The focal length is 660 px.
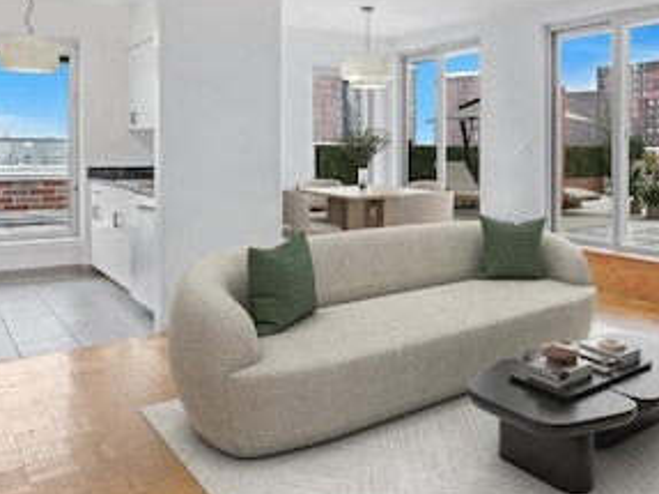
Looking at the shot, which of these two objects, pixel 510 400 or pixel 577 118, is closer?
pixel 510 400

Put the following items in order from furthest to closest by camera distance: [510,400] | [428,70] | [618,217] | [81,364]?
[428,70]
[618,217]
[81,364]
[510,400]

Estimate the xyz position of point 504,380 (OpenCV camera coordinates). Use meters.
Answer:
(0.71, 0.52, 2.64)

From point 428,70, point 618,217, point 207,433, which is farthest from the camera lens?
point 428,70

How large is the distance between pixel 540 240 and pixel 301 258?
166cm

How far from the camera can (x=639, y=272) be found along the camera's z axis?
522cm

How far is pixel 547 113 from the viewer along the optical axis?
6073mm

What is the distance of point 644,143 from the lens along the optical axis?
533 cm

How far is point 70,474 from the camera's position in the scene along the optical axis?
112 inches

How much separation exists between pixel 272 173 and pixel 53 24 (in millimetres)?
3169

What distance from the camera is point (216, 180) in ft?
15.8

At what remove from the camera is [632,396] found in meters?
2.45

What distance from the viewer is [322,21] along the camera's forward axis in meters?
7.11

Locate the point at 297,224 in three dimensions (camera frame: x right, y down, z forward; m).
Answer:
(-0.25, -0.23, 6.13)

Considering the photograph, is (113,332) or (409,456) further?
(113,332)

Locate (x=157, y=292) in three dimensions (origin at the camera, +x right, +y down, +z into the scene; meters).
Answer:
(-1.11, 0.28, 4.71)

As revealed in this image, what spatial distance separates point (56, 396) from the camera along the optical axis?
368 centimetres

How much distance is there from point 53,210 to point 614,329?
5.51 metres

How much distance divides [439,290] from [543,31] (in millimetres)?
3445

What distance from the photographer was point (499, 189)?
6.61 metres

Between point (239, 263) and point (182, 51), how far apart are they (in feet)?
6.29

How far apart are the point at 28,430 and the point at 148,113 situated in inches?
135

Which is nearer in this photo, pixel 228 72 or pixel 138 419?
pixel 138 419
